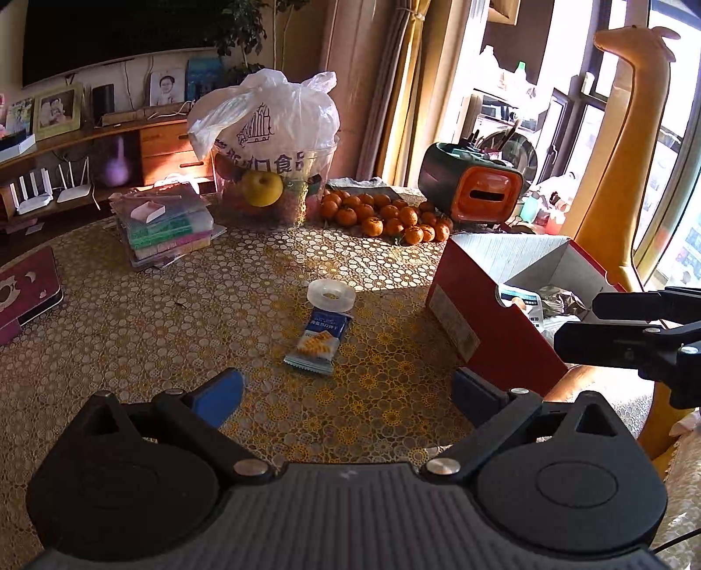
> distance the red box near x=482, y=316 and the blue cracker packet near x=319, y=340
Report lengths in cm.
approximately 17.2 cm
> distance the spot at x=376, y=100 and the orange-fronted organiser near x=482, y=193
Report lengths in cm.
approximately 105.4 cm
> distance the spot at x=394, y=13 and the spot at x=397, y=420
Report lengths in cm.
approximately 164.1 cm
> distance the spot at x=305, y=305 and the spot at x=142, y=298
Report lengths in cm.
approximately 21.2 cm
> distance the spot at x=460, y=427 and the spot at x=390, y=226
Report lengths in cm.
approximately 35.7 cm
> From the camera, how far is the red box near x=482, y=316? Report lengths in cm.
approximately 32.1 cm
